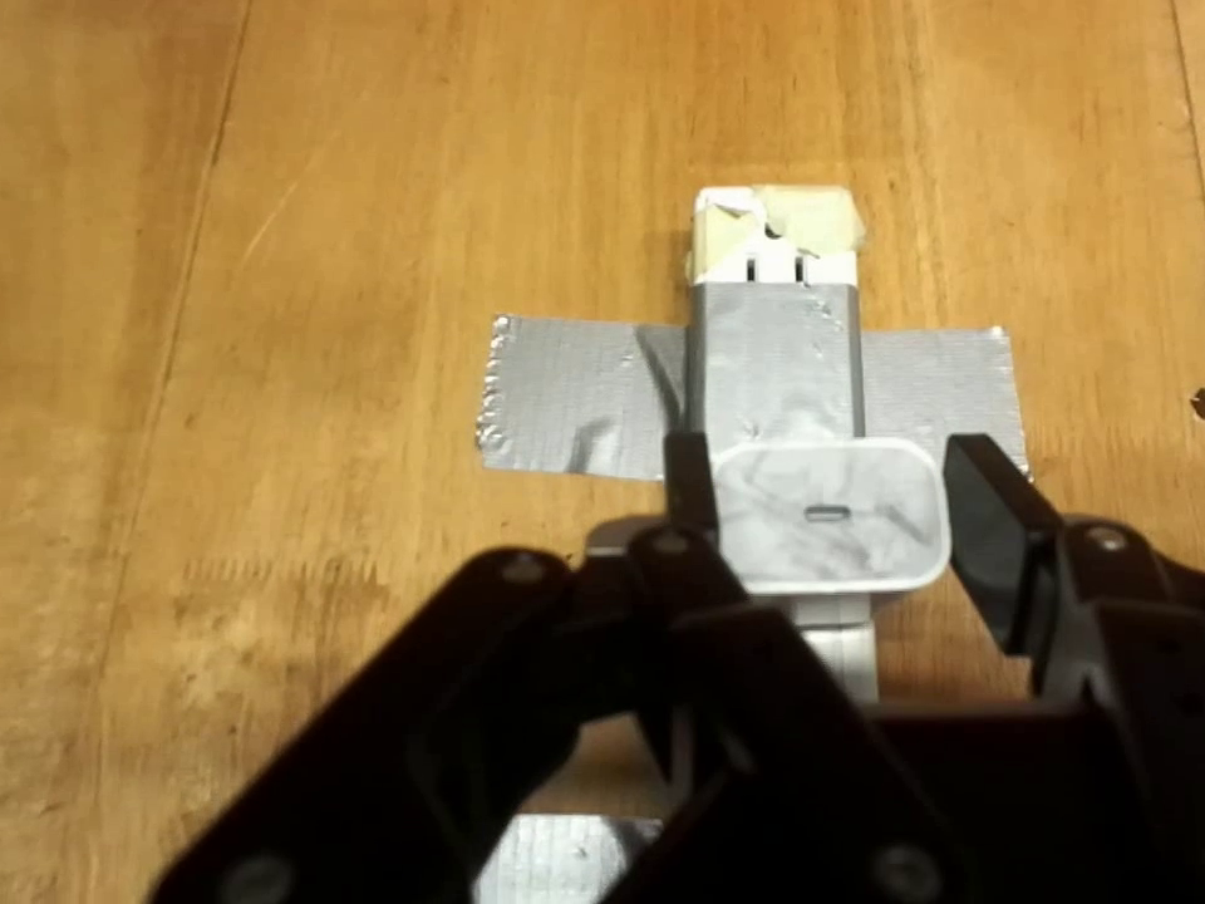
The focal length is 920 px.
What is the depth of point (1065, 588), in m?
0.12
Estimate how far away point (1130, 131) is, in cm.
29.3
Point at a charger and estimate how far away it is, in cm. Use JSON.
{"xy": [829, 538], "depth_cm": 15.9}
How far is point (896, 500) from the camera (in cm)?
16.1
